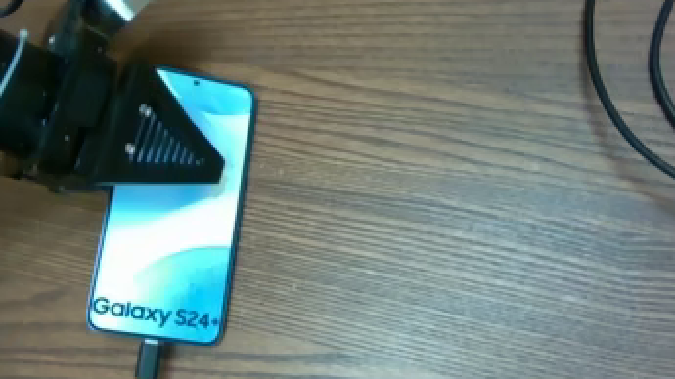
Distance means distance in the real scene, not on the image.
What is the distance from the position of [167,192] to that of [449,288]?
0.166m

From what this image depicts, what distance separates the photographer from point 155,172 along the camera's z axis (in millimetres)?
323

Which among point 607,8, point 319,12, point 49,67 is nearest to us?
point 49,67

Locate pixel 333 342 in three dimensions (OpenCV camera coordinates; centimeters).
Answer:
(-0.3, 8.4, 34.8)

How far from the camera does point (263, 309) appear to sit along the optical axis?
358 mm

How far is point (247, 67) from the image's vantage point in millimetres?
403

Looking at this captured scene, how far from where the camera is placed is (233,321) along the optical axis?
1.178 feet

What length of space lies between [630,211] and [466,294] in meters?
0.094

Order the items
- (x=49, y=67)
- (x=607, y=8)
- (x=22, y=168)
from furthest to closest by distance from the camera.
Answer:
1. (x=607, y=8)
2. (x=22, y=168)
3. (x=49, y=67)

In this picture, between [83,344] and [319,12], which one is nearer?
[83,344]

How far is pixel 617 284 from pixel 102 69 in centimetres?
27.7

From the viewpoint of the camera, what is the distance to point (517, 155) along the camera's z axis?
14.25 inches

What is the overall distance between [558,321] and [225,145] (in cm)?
20.5

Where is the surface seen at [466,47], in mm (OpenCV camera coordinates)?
(75, -83, 384)

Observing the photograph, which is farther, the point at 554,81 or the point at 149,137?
the point at 554,81

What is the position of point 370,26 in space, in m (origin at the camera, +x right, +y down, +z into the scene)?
(0.019, -0.101, 0.398)

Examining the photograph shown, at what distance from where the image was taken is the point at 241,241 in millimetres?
371

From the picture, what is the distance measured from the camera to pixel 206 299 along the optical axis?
0.352 metres

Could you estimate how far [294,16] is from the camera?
0.409 meters

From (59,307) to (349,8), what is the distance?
0.261 metres

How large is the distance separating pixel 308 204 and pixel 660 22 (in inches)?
8.58

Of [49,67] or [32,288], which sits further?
[32,288]

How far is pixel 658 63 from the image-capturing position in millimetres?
364
